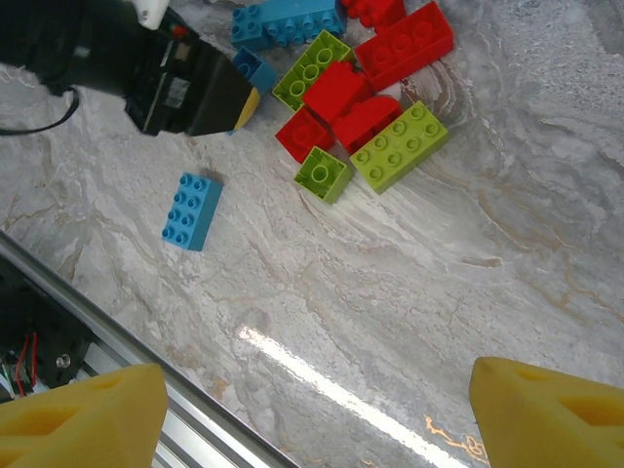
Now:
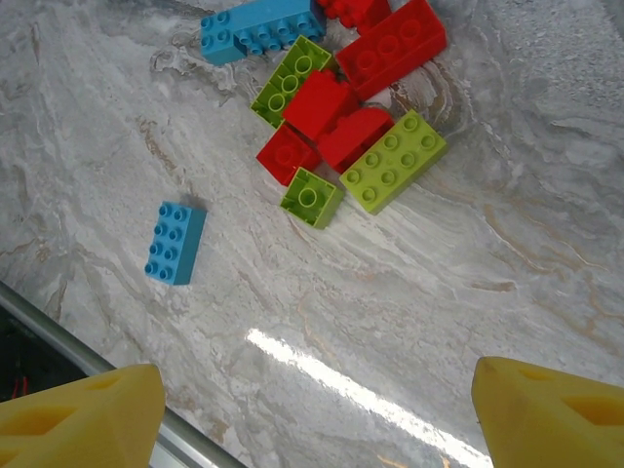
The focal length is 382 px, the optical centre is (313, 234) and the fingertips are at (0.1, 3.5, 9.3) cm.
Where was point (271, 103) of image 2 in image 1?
[292, 89]
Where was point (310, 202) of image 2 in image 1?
[321, 178]
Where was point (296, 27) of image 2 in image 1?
[320, 23]
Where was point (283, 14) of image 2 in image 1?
[309, 9]
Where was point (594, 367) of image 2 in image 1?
[565, 336]
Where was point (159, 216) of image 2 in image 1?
[179, 186]
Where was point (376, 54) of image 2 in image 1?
[391, 50]
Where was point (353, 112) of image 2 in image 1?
[367, 99]
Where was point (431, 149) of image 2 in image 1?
[434, 136]
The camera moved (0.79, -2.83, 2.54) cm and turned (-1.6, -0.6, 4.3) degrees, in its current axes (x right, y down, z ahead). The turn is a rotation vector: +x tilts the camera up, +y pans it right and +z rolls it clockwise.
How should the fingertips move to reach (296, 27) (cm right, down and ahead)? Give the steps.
In image 1: (320, 23)
Lens distortion: small
With the camera's turn undone = (320, 23) rotated by (1.6, 0.6, -4.3) degrees = (308, 9)
Parallax in y = 9 - 27 = -18 px
Pixels from centre = 9 - 234 = -225 px
Depth = (focal length * move down - pixels from centre * move ahead) / parallax = (382 * (-2.83) - (-225) * 2.54) / (-18) = (-1081.06 - (-571.5)) / (-18) = -509.56 / (-18) = 28.3 cm
Right of the camera = (x - centre x) * depth / focal length = (296 - 313) * 28.3 / 382 = -1.3 cm
Down from the camera = (y - centre y) * depth / focal length = (27 - 234) * 28.3 / 382 = -15.3 cm
From the fingertips = (right, down, depth) - fingertips = (-1.3, -15.3, 28.3) - (0.1, 3.5, 9.3) = (-1.4, -18.8, 19.0) cm
Between the fingers? no
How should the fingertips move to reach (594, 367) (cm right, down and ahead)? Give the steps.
In image 1: (565, 336)
Lens distortion: small
With the camera's turn undone = (565, 336) rotated by (1.6, 0.6, -4.3) degrees = (576, 306)
Parallax in y = 306 - 367 = -61 px
Pixels from centre = 306 - 234 = 72 px
Depth = (focal length * move down - pixels from centre * move ahead) / parallax = (382 * (-2.83) - 72 * 2.54) / (-61) = (-1081.06 - 182.88) / (-61) = -1263.94 / (-61) = 20.7 cm
Right of the camera ≈ 15.4 cm
Down from the camera ≈ 7.3 cm
From the fingertips = (right, down, depth) - fingertips = (15.4, 7.3, 20.7) - (0.1, 3.5, 9.3) = (15.3, 3.8, 11.4) cm
Between the fingers? no
